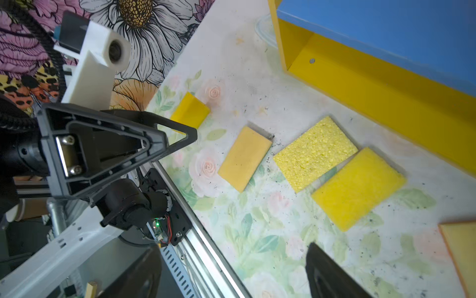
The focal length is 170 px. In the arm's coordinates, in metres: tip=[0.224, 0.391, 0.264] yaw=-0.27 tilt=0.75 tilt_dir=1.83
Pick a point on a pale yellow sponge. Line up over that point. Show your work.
Pale yellow sponge: at (323, 147)
Going straight down, the gripper lands at: (286, 206)
Gap right in the picture ≈ 0.068 m
Gap up in the picture ≈ 0.098 m
Picture right, in the arm's axes = (cos(yaw), sin(yaw)) = (cos(-0.27), sin(-0.27)) = (0.964, -0.267)
Picture up, in the arm's axes = (-sin(yaw), cos(yaw)) = (0.267, 0.964)
Move = gap right · picture right + gap up · picture up = 0.068 · (0.964, -0.267) + 0.098 · (0.267, 0.964) = (0.092, 0.076) m
Target = tip + move = (0.224, 0.391) + (0.092, 0.076) = (0.316, 0.467) m
Length of the move = √(0.092² + 0.076²) = 0.119 m
Lined up already (within 0.02 m)? 0.119 ≥ 0.02, so no
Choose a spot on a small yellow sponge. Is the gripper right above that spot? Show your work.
Small yellow sponge: at (367, 180)
Going straight down, the gripper lands at: (286, 206)
Gap right in the picture ≈ 0.126 m
Gap up in the picture ≈ 0.044 m
Picture right, in the arm's axes = (cos(yaw), sin(yaw)) = (cos(-0.27), sin(-0.27)) = (0.964, -0.267)
Picture up, in the arm's axes = (-sin(yaw), cos(yaw)) = (0.267, 0.964)
Move = gap right · picture right + gap up · picture up = 0.126 · (0.964, -0.267) + 0.044 · (0.267, 0.964) = (0.133, 0.009) m
Target = tip + move = (0.224, 0.391) + (0.133, 0.009) = (0.357, 0.400) m
Length of the move = √(0.133² + 0.009²) = 0.133 m
Lined up (within 0.02 m)? 0.133 ≥ 0.02, so no
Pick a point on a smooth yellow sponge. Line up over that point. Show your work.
Smooth yellow sponge: at (191, 113)
Going straight down, the gripper lands at: (286, 206)
Gap right in the picture ≈ -0.192 m
Gap up in the picture ≈ 0.188 m
Picture right, in the arm's axes = (cos(yaw), sin(yaw)) = (cos(-0.27), sin(-0.27)) = (0.964, -0.267)
Picture up, in the arm's axes = (-sin(yaw), cos(yaw)) = (0.267, 0.964)
Move = gap right · picture right + gap up · picture up = -0.192 · (0.964, -0.267) + 0.188 · (0.267, 0.964) = (-0.135, 0.232) m
Target = tip + move = (0.224, 0.391) + (-0.135, 0.232) = (0.089, 0.623) m
Length of the move = √((-0.135)² + 0.232²) = 0.268 m
Lined up already (within 0.02 m)? 0.268 ≥ 0.02, so no
